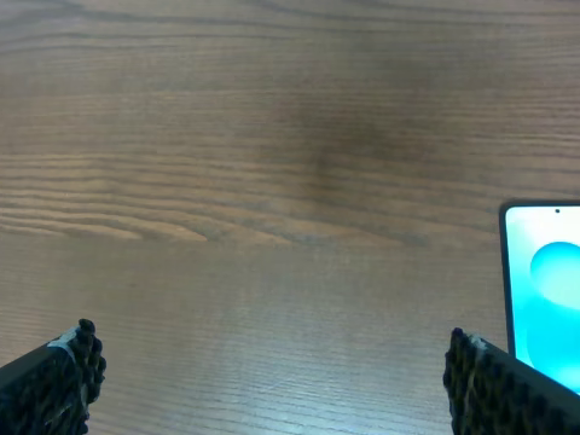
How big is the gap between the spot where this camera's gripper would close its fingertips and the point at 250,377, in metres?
0.230

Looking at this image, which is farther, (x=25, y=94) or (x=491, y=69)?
(x=25, y=94)

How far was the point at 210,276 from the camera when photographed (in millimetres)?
326

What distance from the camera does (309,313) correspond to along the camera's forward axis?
309 mm

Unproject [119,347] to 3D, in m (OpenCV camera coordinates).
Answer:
(-0.144, 0.109, 0.324)

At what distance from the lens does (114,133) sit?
0.367m

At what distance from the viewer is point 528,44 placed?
330 mm

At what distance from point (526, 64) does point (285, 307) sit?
11.00 inches

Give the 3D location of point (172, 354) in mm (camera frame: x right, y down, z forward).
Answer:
(-97, 112, 317)

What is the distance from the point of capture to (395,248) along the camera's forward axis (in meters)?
0.310

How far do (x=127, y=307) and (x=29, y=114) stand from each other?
0.747 feet

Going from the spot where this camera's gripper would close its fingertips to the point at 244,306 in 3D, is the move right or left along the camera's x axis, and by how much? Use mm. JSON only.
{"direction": "left", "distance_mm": 33}

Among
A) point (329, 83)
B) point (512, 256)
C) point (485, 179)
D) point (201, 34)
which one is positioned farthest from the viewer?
point (201, 34)

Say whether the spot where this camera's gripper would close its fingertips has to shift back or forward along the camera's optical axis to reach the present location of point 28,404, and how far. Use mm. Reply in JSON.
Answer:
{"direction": "back", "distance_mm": 21}

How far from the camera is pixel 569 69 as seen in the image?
32.1cm

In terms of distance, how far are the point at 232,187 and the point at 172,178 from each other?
0.189 feet

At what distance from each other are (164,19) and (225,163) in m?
0.170

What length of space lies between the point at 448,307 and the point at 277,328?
0.131 metres

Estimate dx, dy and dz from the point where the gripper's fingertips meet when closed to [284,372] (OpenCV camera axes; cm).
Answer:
(0.0, 8.6, 20.7)

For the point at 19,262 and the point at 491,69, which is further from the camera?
the point at 19,262

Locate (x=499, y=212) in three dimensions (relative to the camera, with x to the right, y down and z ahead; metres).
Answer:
(0.160, -0.004, 0.305)

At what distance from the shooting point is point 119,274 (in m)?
0.337

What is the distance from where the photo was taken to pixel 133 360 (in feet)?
1.049

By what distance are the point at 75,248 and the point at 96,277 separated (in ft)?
0.115

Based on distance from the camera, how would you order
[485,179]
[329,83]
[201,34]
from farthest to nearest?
[201,34], [329,83], [485,179]

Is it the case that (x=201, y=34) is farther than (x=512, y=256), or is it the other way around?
(x=201, y=34)

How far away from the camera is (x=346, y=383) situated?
0.967 ft
